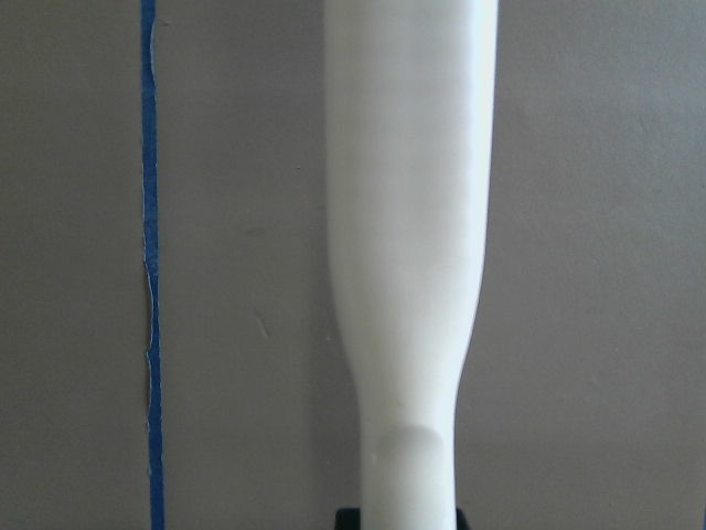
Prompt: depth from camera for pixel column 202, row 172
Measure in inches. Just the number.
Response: 13.6

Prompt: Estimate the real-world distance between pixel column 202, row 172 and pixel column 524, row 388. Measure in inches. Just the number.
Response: 10.6

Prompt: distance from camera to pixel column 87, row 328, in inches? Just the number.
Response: 14.1

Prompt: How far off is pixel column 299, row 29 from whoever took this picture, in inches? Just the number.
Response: 13.1

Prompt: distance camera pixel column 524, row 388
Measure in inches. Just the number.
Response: 14.2

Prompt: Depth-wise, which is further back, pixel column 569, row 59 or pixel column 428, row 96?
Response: pixel column 569, row 59

